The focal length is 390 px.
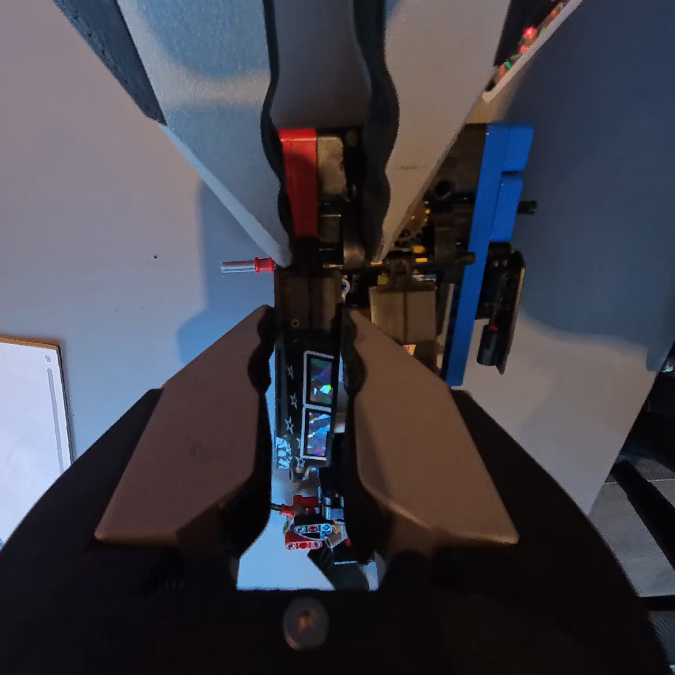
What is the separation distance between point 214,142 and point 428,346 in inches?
3.99

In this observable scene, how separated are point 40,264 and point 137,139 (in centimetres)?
7.4

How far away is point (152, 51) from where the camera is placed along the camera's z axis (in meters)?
0.070

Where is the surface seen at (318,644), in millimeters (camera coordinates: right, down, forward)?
(-3, 39, 48)

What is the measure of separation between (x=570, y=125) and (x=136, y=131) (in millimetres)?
187

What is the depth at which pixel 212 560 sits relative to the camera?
0.190ft

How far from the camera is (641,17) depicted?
0.172m

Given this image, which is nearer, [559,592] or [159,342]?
[559,592]

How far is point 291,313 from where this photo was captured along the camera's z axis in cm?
13.9

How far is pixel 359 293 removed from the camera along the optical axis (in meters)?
0.152

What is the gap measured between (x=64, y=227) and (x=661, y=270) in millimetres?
300

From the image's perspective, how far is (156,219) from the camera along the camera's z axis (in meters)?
0.174

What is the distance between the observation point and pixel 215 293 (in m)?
0.193

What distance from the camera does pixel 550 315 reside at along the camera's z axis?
228mm

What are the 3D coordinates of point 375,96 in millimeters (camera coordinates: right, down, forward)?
(8, -58, 97)

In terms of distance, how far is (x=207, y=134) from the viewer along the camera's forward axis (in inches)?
3.33

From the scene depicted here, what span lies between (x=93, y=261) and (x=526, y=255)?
8.37 inches

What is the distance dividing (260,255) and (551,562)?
163mm

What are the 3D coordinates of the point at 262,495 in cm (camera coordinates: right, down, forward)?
(-1.5, 3.0, 7.3)
